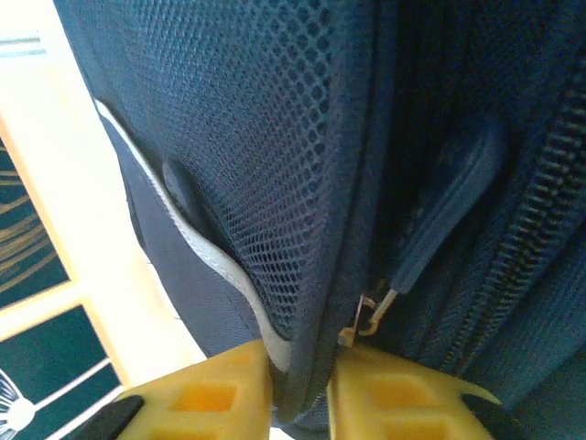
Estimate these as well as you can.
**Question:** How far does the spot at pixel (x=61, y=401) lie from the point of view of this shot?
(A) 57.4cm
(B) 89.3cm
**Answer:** A

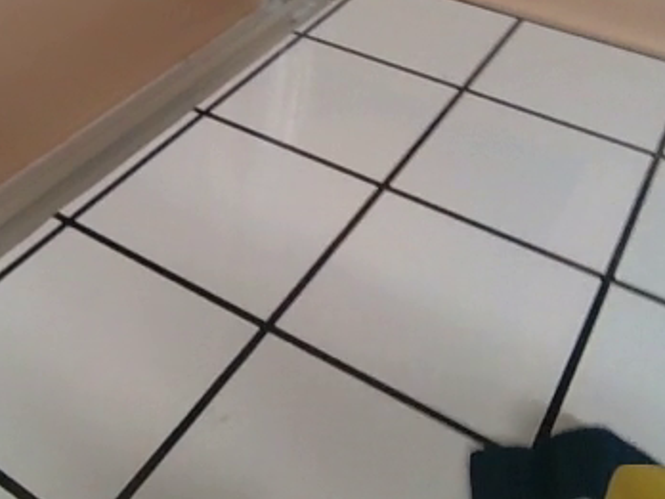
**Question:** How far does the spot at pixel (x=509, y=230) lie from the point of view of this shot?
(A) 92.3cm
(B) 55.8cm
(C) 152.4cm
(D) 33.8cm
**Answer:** D

